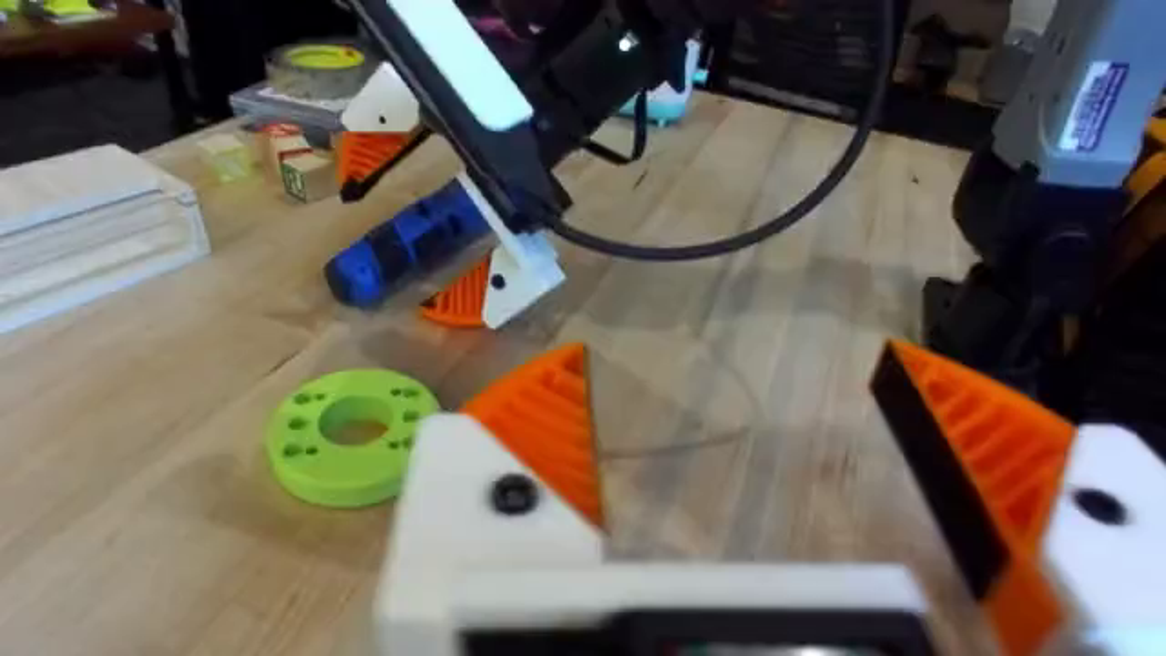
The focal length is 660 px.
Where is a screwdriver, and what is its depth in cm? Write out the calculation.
Location: (410, 246)
Endpoints: (385, 220), (423, 278)
Span in pixels = sqrt((423 - 385)**2 + (278 - 220)**2) = 69 px
True span ~ 5.1 cm
Distance = focal length * true span / span in pixels = 660 * 5.1 / 69 = 48.8 cm
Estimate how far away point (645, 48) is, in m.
0.37
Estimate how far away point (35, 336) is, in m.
0.41
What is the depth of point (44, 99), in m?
2.81
